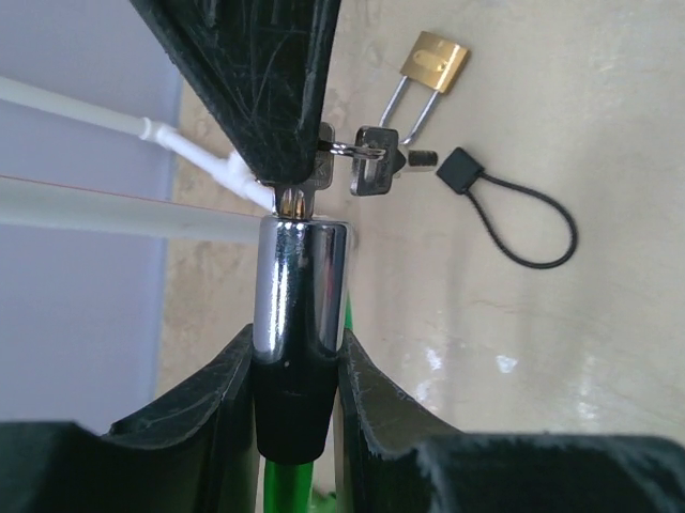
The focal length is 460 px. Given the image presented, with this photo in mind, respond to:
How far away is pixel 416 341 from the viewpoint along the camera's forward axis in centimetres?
46.9

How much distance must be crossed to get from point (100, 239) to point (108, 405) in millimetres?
259

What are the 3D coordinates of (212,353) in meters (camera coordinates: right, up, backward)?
(-0.185, -0.137, -0.644)

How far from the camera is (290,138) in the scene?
9.6cm

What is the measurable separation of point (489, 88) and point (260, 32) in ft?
1.293

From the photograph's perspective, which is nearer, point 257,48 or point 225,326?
point 257,48

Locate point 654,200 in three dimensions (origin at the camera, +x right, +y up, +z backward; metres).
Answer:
(0.240, 0.043, -0.361)

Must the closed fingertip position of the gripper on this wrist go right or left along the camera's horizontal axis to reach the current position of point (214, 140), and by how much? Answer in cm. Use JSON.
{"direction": "left", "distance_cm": 17.0}

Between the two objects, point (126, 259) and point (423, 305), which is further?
point (126, 259)

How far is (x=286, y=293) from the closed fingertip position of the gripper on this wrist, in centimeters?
5.1

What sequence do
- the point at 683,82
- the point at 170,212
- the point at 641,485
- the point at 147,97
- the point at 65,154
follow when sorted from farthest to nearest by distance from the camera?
the point at 147,97 > the point at 65,154 > the point at 683,82 > the point at 170,212 > the point at 641,485

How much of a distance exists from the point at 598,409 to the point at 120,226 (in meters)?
0.388

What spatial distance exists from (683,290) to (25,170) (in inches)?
27.68

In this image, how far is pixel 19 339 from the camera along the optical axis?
583 mm

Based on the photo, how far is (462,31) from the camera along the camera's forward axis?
1.475 feet

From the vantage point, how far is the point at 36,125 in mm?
565

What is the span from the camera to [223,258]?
63.6 cm

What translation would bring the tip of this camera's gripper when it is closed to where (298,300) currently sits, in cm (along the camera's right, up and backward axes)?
(0.4, 1.6, 4.8)

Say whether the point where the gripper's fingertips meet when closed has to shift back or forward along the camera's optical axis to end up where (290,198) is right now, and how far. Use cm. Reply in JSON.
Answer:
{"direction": "back", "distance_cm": 4.8}

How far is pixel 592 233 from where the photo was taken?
1.261 ft

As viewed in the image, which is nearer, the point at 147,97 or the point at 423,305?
the point at 423,305

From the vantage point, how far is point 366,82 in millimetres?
509

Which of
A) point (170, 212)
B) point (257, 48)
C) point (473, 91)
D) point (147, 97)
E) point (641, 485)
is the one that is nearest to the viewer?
point (641, 485)

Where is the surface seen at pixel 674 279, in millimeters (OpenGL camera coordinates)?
(250, -17, -353)

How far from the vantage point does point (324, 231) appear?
0.098 metres

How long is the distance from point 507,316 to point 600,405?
0.100m

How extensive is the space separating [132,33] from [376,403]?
736 mm
